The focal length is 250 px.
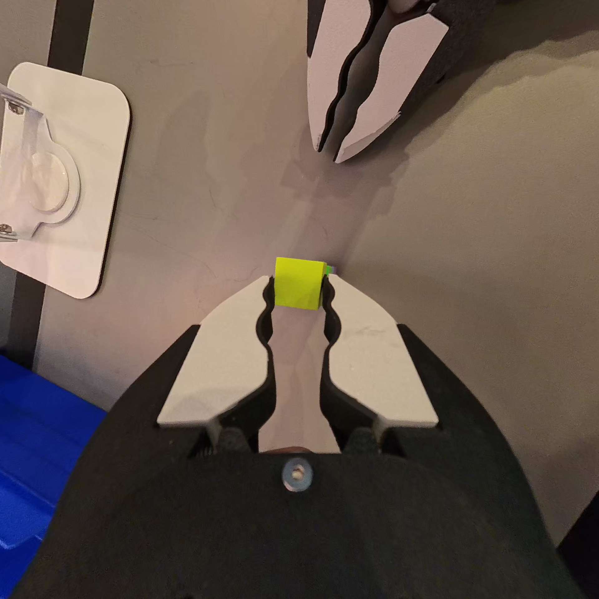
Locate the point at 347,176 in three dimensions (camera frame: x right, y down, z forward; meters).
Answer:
(0.040, -0.104, 0.213)

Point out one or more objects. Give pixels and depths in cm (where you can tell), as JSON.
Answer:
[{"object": "dark strip", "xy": [65, 32], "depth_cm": 25.7}, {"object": "green cube", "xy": [329, 269]}, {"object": "yellow foam cube", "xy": [298, 283], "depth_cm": 13.1}, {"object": "blue bin", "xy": [39, 454], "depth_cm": 22.6}]

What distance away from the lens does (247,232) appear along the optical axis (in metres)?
0.239

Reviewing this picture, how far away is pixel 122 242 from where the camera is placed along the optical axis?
272mm

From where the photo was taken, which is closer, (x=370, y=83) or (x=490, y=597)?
(x=490, y=597)

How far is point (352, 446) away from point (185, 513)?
3.4cm

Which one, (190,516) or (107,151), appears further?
(107,151)

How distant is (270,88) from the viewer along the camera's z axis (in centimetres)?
21.9

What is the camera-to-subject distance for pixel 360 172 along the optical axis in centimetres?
21.1

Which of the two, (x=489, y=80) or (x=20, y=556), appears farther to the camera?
(x=20, y=556)

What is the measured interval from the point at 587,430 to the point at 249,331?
27.7 centimetres

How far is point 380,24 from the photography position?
0.194 m

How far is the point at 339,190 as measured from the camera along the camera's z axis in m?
0.216

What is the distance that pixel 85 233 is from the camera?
0.276m

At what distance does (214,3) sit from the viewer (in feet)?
0.724

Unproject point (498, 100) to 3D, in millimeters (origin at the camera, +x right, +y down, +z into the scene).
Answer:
(145, -145, 184)

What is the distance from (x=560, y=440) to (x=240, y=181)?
345mm

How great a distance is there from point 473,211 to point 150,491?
0.801 feet
